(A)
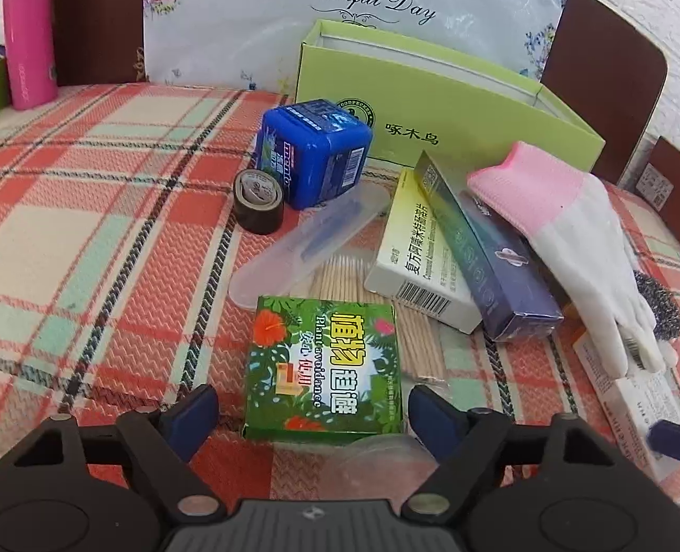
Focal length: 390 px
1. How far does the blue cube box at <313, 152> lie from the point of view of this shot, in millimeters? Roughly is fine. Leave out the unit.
223
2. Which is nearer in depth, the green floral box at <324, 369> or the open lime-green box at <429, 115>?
green floral box
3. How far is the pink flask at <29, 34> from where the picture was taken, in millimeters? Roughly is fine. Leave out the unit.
273
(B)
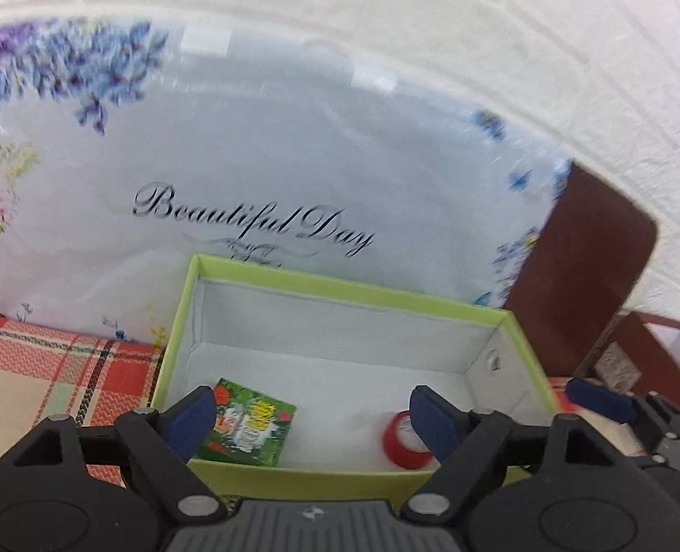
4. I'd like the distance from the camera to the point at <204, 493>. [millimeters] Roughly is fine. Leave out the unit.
60
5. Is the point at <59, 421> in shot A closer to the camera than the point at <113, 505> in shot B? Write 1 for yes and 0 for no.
0
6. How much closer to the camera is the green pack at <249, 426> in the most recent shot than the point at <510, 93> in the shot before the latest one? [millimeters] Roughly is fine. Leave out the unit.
155
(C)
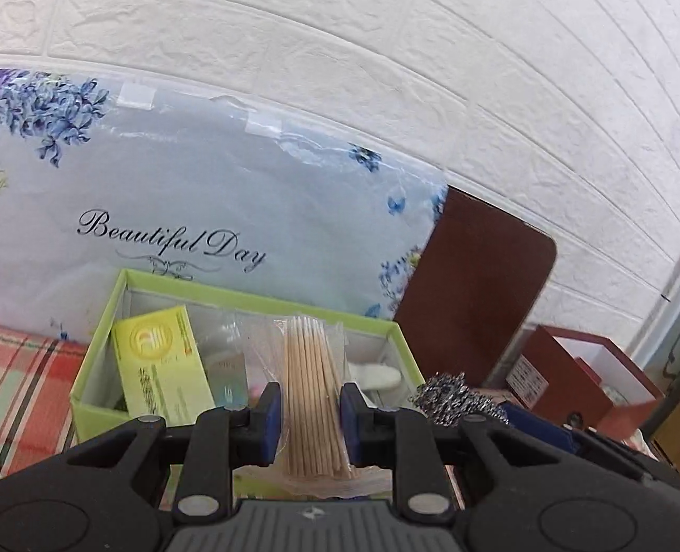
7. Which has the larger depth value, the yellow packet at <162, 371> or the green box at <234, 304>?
green box
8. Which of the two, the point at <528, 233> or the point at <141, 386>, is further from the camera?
point at <528, 233>
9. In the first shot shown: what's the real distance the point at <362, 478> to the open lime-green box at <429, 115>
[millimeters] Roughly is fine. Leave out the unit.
263
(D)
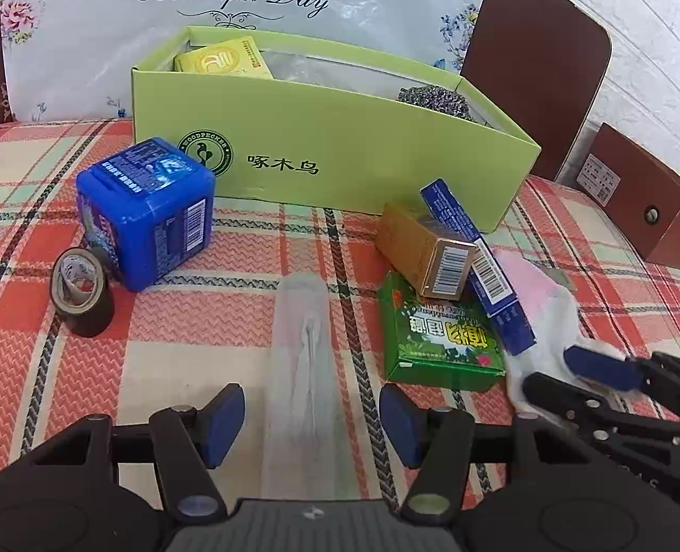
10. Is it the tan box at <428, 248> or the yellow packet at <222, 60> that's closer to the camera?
tan box
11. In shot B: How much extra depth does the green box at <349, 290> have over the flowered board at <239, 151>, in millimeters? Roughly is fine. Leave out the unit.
66
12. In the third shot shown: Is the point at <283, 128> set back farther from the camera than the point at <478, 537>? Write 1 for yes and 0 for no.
1
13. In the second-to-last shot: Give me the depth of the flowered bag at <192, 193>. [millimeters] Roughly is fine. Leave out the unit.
300
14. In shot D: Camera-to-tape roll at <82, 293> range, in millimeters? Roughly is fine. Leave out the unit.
151
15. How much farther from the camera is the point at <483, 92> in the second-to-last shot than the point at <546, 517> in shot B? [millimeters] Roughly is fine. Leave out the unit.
299
